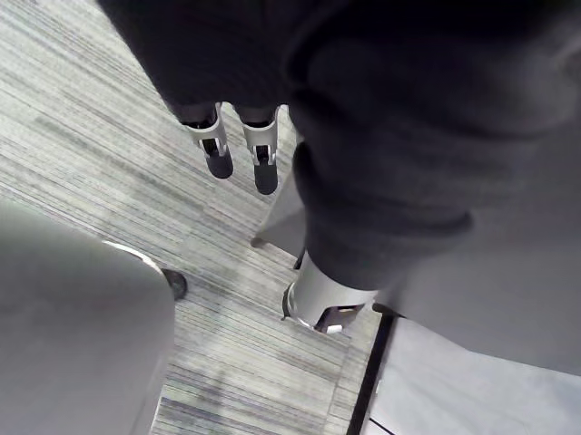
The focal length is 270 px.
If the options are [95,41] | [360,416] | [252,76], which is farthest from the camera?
[360,416]

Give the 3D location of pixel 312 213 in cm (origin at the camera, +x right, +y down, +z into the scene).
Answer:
(0.4, -0.3, 6.6)

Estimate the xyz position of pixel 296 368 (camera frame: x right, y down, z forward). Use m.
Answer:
(-0.002, 0.334, 0.650)

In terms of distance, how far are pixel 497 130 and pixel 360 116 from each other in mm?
20

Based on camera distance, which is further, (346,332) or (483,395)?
(346,332)

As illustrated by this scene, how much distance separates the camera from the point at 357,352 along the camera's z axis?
0.72 m

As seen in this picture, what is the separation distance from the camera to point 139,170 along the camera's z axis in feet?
1.84

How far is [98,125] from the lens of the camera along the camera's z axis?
21.31 inches

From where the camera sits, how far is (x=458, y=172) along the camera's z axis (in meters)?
0.05

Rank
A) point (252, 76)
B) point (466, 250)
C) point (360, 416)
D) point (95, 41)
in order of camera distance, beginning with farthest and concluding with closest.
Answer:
point (360, 416), point (95, 41), point (466, 250), point (252, 76)

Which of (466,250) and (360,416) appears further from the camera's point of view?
(360,416)

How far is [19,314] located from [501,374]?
2.044 ft

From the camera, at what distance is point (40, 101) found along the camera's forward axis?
0.51 metres

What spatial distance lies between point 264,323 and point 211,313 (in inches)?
4.86

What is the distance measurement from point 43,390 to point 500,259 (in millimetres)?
251

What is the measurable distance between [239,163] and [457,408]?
66.7cm

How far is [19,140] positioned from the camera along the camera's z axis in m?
0.48

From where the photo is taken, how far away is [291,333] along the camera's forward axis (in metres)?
0.66

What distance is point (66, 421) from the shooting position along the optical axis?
90 millimetres

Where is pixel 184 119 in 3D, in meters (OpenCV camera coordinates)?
(-0.058, -0.056, 0.143)

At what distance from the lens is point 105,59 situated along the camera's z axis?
1.841 ft

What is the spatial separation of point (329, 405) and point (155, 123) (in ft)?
2.51

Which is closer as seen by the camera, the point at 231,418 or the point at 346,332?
the point at 231,418
